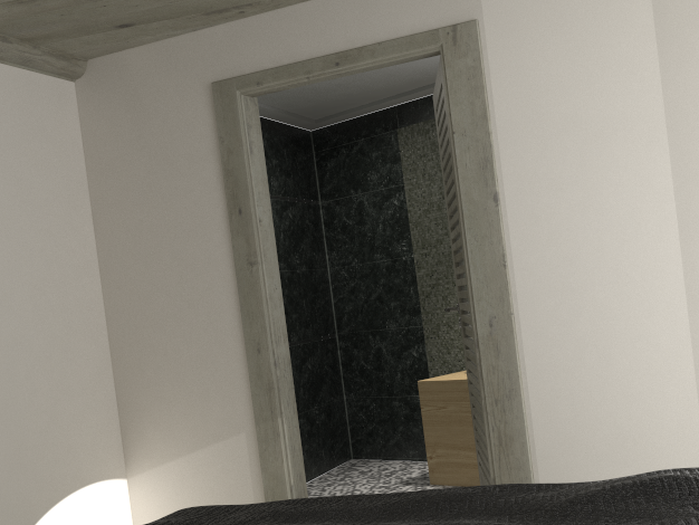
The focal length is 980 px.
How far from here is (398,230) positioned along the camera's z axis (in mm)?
7748

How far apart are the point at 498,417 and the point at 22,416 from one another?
227 centimetres

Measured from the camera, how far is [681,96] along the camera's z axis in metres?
4.00

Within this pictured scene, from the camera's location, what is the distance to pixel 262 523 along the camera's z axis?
2.60 m

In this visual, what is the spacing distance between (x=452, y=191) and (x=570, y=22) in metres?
1.08

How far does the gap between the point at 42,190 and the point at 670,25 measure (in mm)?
3216

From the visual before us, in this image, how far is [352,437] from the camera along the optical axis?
8.33 metres

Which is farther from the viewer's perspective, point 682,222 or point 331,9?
point 331,9

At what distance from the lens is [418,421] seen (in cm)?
772

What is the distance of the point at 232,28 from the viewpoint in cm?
508

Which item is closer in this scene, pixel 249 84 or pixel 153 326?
pixel 249 84

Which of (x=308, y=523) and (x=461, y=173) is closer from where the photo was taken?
(x=308, y=523)

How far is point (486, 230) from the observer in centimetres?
435

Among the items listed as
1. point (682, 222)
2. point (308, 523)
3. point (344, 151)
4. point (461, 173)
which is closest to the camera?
point (308, 523)

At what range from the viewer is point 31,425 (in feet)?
16.3

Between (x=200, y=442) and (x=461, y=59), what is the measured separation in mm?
2427

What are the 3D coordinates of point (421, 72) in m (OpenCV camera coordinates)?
(0.50, -1.30, 6.73)

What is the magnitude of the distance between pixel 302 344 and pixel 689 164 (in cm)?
431

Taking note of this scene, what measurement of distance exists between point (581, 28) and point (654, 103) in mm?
462

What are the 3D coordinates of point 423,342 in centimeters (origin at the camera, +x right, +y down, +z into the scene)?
(58, 62, 761)

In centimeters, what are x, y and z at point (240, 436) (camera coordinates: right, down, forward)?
(-55, 90, 515)

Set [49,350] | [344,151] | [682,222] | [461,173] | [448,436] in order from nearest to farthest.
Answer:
1. [682,222]
2. [461,173]
3. [49,350]
4. [448,436]
5. [344,151]

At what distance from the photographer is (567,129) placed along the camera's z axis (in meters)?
4.21
